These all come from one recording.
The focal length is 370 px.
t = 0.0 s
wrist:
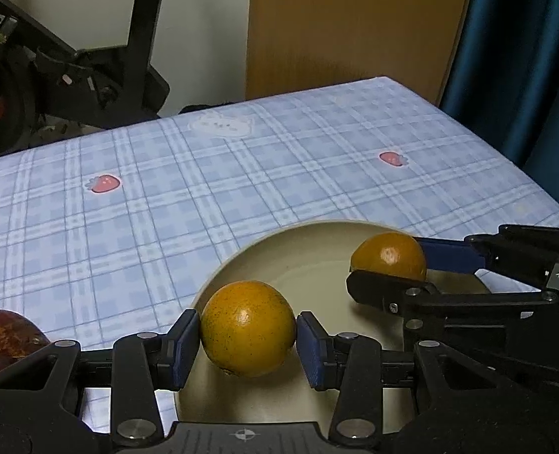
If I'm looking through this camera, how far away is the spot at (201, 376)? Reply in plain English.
The camera is separated from the spot at (201, 376) by 16.7 cm.

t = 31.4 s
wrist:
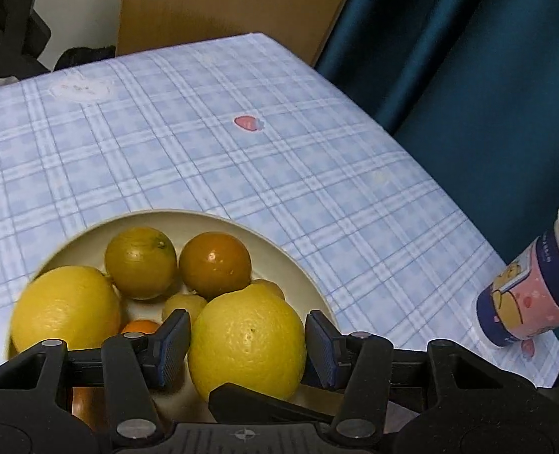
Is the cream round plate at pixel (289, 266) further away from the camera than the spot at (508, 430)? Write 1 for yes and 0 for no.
1

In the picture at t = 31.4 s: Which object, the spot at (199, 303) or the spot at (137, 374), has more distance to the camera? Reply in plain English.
Checking the spot at (199, 303) against the spot at (137, 374), the farther from the camera turns out to be the spot at (199, 303).

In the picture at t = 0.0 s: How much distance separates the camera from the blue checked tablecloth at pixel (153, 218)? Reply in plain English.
The estimated depth of the blue checked tablecloth at pixel (153, 218) from the camera is 25.9 cm.

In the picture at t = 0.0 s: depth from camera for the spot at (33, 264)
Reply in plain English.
From the lens, the spot at (33, 264) is about 21.3 cm away.

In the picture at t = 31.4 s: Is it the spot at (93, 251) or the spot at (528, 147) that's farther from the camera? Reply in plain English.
Between the spot at (93, 251) and the spot at (528, 147), the greater distance from the camera belongs to the spot at (528, 147).

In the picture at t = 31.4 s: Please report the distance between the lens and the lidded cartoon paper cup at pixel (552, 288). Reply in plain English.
The picture puts the lidded cartoon paper cup at pixel (552, 288) at a depth of 21.2 cm.

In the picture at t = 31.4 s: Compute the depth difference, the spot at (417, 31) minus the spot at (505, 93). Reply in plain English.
The depth of the spot at (417, 31) exceeds that of the spot at (505, 93) by 10.0 cm.

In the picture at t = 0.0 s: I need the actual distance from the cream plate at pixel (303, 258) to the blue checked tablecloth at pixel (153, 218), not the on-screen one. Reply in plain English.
In the real scene, the cream plate at pixel (303, 258) and the blue checked tablecloth at pixel (153, 218) are separated by 11.3 cm, point to point.

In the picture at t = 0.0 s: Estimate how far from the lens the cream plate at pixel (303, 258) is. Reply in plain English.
The range from the camera to the cream plate at pixel (303, 258) is 23.0 cm.

